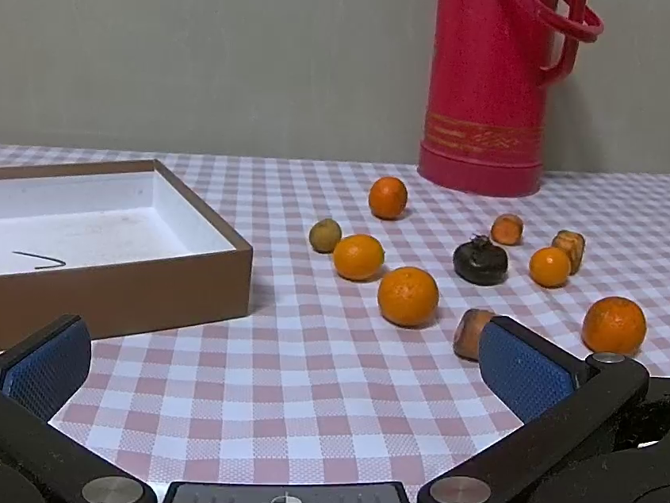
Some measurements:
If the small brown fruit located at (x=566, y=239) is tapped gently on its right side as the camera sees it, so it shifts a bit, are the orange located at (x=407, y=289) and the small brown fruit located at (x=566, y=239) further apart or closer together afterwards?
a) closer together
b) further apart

a)

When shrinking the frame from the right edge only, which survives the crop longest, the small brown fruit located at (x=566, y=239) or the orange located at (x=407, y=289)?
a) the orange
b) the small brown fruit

a)

